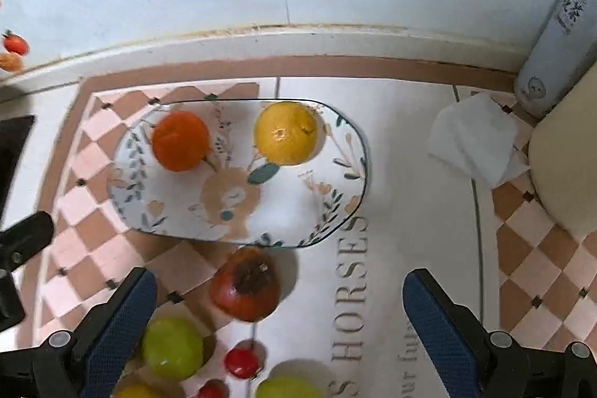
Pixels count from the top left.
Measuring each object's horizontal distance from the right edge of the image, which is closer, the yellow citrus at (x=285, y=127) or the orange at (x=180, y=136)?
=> The yellow citrus
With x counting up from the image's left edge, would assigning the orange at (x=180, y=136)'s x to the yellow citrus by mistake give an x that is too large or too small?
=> Too small
